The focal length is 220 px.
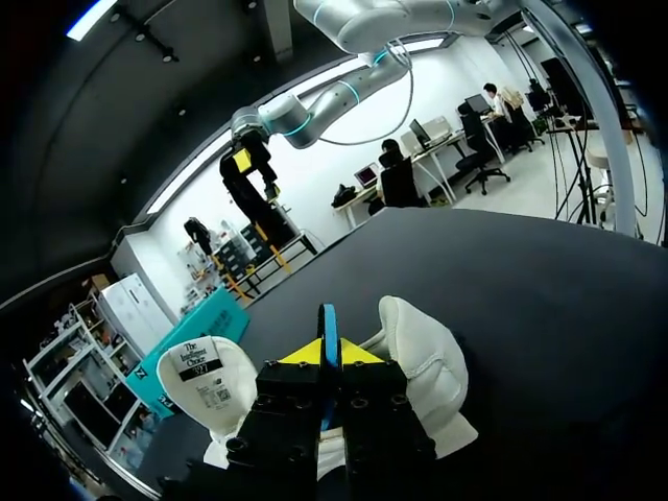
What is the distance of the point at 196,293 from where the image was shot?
3108 millimetres

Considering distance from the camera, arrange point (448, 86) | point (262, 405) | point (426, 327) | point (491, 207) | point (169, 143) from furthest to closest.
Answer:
point (448, 86)
point (169, 143)
point (491, 207)
point (426, 327)
point (262, 405)

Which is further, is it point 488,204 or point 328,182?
point 328,182

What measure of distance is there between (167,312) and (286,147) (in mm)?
3091

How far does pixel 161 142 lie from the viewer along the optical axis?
230.0 centimetres

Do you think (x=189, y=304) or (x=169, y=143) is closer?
(x=169, y=143)

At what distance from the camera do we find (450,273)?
0.955 feet

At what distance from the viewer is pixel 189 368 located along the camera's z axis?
12.4 cm

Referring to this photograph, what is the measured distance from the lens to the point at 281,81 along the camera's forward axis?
2.401m

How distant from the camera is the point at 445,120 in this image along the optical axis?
2.937m

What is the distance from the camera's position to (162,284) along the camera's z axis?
2.778 meters

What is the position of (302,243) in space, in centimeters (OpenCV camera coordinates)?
(-43.5, -17.9, 317.6)

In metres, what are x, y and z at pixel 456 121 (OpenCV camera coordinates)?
(2.223, -2.404, 2.938)

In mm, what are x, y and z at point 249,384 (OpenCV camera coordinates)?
(-63, 98, 140)

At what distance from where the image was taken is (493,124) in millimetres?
2581

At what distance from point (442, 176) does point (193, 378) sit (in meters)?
3.641

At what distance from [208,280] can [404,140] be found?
3.859 meters

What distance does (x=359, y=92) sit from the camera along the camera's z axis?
1.695ft

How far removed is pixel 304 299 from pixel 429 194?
3.356 metres

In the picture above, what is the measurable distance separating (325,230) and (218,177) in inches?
73.24

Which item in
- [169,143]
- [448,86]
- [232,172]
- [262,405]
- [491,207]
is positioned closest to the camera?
[262,405]

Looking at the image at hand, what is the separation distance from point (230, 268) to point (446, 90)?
4.725m

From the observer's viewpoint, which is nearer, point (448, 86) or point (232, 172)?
point (232, 172)
